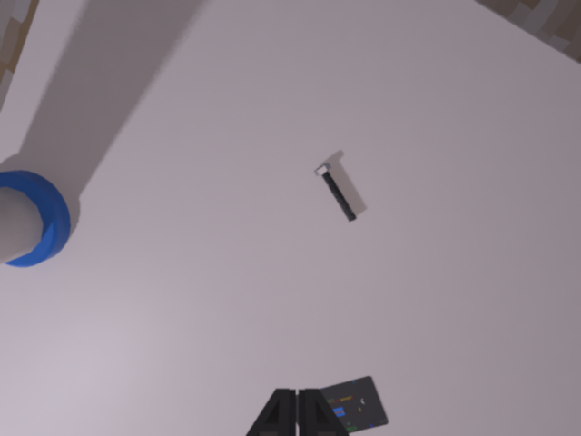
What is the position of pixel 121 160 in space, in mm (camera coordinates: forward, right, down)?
(357, -152, -52)

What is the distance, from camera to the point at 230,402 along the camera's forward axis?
1.308 ft

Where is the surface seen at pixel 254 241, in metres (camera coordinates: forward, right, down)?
(0.358, -0.032, 0.021)

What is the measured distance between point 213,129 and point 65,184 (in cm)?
15.3

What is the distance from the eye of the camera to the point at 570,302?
334 millimetres

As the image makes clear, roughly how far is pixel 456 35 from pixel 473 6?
0.022 metres

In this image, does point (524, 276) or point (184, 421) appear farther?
point (184, 421)

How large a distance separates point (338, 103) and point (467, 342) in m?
0.238

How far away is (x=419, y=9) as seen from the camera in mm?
301

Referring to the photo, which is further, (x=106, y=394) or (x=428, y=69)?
(x=106, y=394)

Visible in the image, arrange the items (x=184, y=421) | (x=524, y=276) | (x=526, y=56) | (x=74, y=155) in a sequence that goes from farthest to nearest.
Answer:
(x=184, y=421) → (x=74, y=155) → (x=524, y=276) → (x=526, y=56)

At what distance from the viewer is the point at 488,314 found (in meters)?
0.346

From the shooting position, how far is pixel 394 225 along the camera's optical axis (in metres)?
0.339

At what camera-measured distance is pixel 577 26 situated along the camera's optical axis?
98.4 cm

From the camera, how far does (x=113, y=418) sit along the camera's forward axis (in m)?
0.421

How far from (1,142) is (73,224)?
9.9 centimetres

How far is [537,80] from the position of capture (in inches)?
11.86
